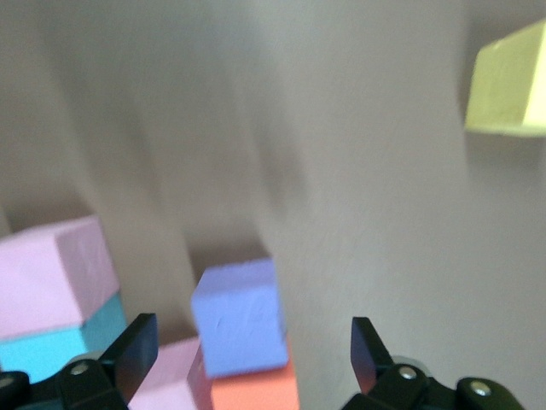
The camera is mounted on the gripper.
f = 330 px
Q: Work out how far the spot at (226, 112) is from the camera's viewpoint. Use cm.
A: 25.6
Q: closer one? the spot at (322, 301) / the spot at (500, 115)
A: spot at (500, 115)
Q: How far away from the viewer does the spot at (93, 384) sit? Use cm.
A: 9.5
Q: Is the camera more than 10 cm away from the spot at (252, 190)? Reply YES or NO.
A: YES.
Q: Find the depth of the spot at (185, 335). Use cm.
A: 28.6
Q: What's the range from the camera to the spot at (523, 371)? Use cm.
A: 29.9
